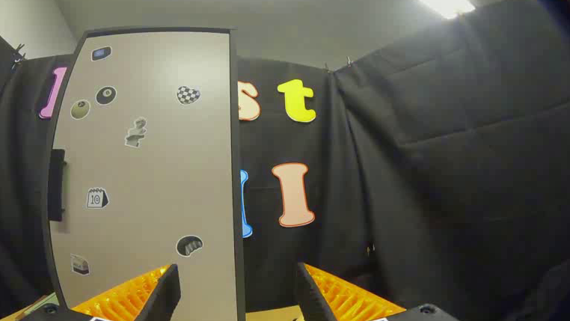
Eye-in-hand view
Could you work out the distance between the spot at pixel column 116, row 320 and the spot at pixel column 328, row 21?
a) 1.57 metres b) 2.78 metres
b
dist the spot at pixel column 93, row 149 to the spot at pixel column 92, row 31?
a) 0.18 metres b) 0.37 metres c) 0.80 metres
b
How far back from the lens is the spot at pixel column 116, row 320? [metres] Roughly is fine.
0.06 metres
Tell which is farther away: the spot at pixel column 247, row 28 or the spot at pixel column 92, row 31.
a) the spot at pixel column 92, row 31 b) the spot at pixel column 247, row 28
b
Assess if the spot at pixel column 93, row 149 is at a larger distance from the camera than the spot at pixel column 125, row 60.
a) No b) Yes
a
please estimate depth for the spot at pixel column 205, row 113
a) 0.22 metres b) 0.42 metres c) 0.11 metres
b
